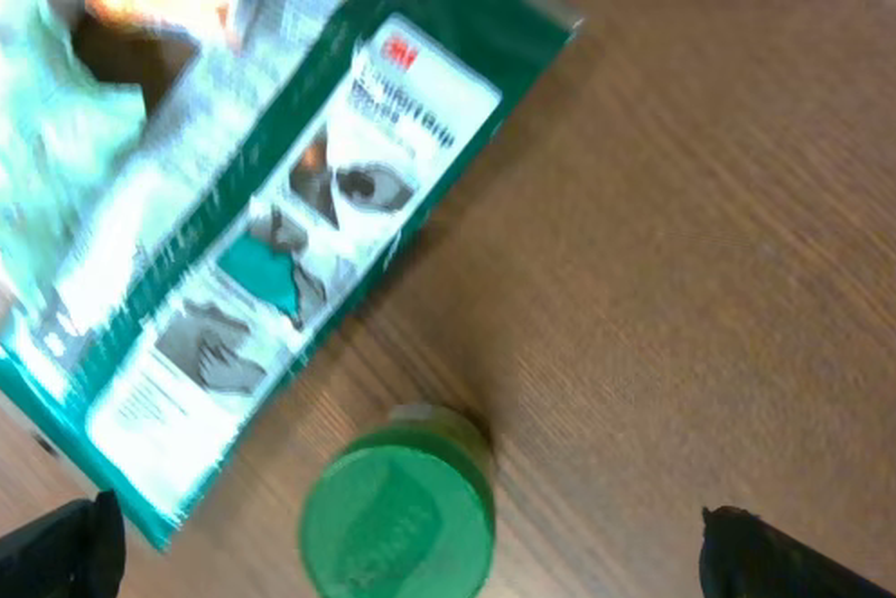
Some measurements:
| the teal packet near (179, 326) side relative to gripper (left/right) | left |
| forward gripper travel left to the smooth green lid near (396, 533) | 6.8 cm |
| gripper approach distance the teal packet near (179, 326) | 16.8 cm |
